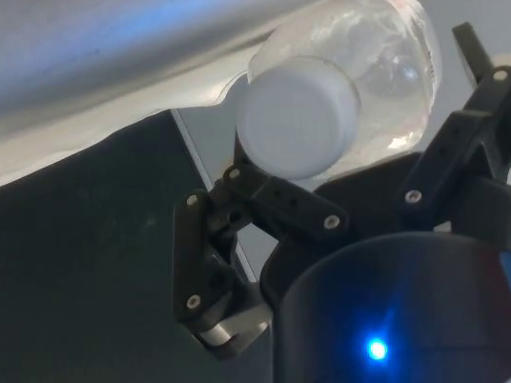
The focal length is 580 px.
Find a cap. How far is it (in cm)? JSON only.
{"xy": [296, 121], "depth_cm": 15.1}
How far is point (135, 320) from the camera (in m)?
1.062
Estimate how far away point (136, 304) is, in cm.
107.3
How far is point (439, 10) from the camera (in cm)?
110.7
